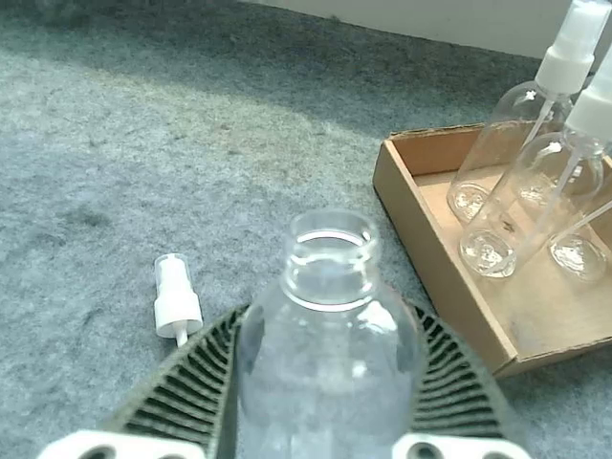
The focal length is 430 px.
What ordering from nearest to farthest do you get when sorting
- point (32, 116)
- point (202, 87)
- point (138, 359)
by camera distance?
point (138, 359) → point (32, 116) → point (202, 87)

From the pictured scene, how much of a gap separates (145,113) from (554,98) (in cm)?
27.1

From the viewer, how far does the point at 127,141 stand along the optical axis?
305 millimetres

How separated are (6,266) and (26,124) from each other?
4.62 inches

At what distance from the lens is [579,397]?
23.8 cm

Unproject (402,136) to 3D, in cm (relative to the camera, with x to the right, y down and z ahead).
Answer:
(5.7, -6.2, 28.7)

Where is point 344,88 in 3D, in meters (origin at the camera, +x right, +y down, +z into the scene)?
(0.024, -0.123, 0.374)

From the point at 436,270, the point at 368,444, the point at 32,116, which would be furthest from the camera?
the point at 32,116

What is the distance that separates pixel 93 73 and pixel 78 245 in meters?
0.165

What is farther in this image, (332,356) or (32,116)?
(32,116)

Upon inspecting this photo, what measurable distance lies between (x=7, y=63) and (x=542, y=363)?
0.428m

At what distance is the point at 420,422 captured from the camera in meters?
0.086

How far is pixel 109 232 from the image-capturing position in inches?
10.20

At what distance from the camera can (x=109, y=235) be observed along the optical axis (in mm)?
258

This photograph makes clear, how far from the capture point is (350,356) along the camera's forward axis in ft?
0.310

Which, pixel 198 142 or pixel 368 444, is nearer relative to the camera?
pixel 368 444

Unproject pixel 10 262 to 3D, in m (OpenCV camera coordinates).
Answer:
(-0.170, 0.018, 0.240)

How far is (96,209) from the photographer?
0.267 metres

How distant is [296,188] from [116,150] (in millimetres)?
127

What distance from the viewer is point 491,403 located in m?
0.085

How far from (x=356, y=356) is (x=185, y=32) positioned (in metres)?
0.382

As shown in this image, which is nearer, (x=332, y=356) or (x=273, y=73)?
(x=332, y=356)

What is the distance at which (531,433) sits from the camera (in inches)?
8.79
